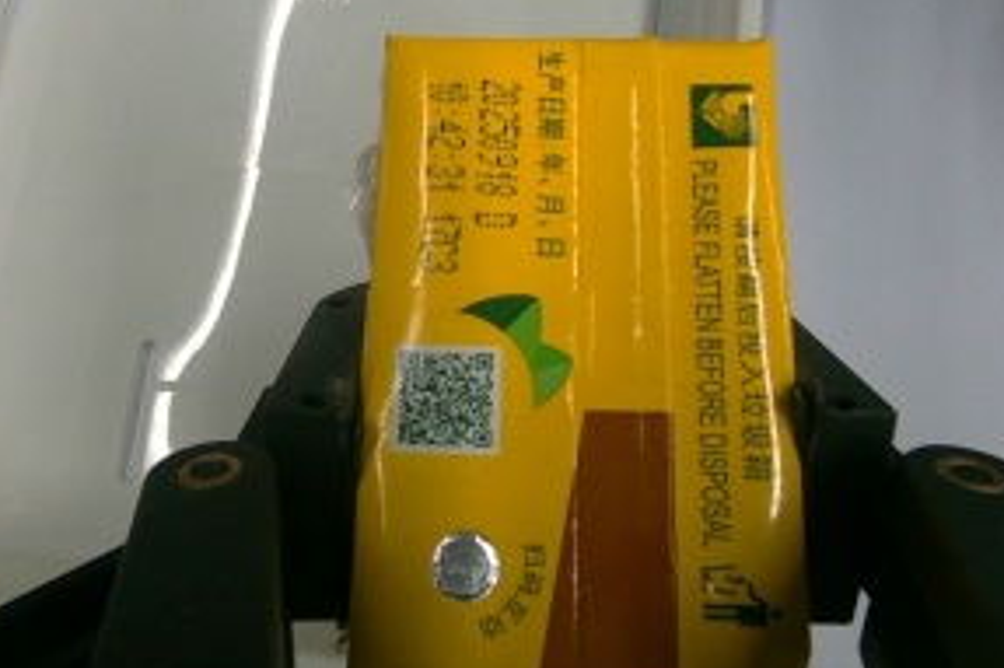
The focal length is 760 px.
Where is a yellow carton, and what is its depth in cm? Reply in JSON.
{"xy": [582, 568], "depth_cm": 7.1}
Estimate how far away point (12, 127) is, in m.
0.199
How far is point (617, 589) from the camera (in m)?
0.071
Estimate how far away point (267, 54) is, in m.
0.203
